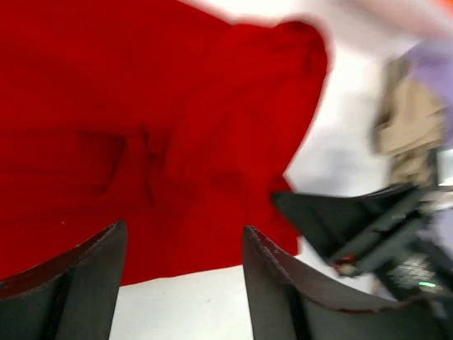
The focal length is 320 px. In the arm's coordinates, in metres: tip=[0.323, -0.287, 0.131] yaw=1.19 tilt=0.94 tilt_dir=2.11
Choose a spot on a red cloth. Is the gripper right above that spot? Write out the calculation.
Red cloth: at (93, 110)
Where the gripper would land: (93, 194)
Error right in the picture ≈ 0.001 m
Error up in the picture ≈ 0.060 m
Picture right, in the arm's axes = (cos(yaw), sin(yaw)) = (cos(1.19), sin(1.19)) = (0.372, 0.928)
Picture up, in the arm's axes = (-sin(yaw), cos(yaw)) = (-0.928, 0.372)
Move = error right × picture right + error up × picture up = 0.001 × (0.372, 0.928) + 0.060 × (-0.928, 0.372) = (-0.055, 0.023) m
Goal = tip + move = (0.323, -0.287) + (-0.055, 0.023) = (0.268, -0.264) m
Distance to move = √((-0.055)² + 0.023²) = 0.060 m
Lined up (within 0.02 m)? 0.060 ≥ 0.02, so no
